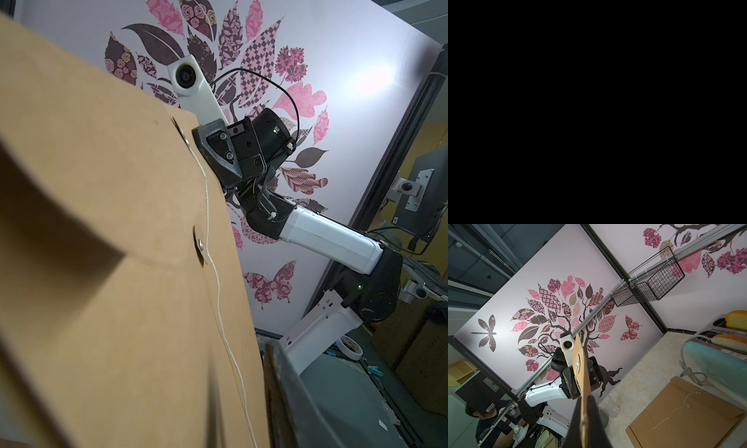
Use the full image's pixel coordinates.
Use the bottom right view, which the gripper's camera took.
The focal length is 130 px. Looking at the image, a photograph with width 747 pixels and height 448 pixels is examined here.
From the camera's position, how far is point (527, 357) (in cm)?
78.3

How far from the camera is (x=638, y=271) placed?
2.485ft

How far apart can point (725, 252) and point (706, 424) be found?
51.6 cm

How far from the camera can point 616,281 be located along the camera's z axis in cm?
87.3

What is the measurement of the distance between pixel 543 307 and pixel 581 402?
79.6 cm

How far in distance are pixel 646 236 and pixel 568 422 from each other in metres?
0.855

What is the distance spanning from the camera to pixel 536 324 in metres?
0.772

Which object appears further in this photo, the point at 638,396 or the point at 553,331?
the point at 553,331

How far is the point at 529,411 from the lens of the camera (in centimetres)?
48.0

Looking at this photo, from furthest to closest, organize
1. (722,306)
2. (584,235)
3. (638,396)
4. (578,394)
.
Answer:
(584,235) → (638,396) → (722,306) → (578,394)

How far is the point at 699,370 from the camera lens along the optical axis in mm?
581

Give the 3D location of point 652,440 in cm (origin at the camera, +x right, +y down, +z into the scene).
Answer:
(20.8, 37.2, 51.8)

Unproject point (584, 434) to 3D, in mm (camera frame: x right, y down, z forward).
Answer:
(-7, 48, 66)

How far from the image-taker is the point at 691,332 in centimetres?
79.1

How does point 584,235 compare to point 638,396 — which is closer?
point 638,396

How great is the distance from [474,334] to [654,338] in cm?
120.7

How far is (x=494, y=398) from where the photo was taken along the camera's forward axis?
2.659 feet
